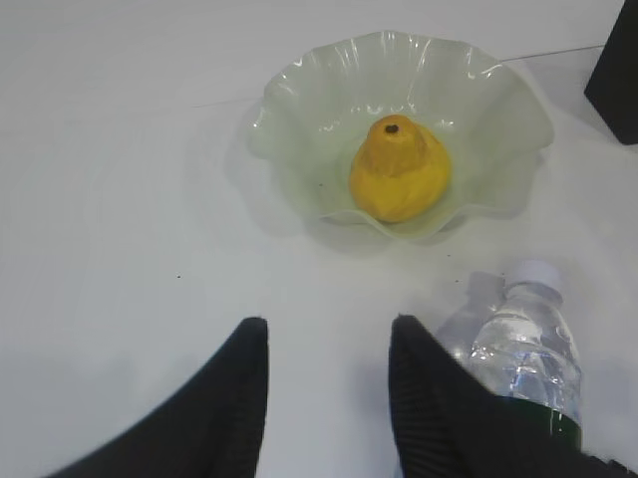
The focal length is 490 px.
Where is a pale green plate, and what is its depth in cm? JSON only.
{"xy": [322, 104], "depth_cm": 42.3}
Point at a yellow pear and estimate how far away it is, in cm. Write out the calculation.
Pixel: (402, 166)
Edges: (359, 149), (440, 196)
Size in pixels = √((440 − 359)² + (196 − 149)²) = 94 px
Actual size ≈ 6.8 cm
Distance from the camera = focal length × actual size / size in pixels = 490 × 6.8 / 94 = 35.4 cm
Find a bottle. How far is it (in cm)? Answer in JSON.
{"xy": [523, 356], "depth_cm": 25.5}
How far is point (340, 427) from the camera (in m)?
0.288
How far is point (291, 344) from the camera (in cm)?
32.1
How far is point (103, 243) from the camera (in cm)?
37.9
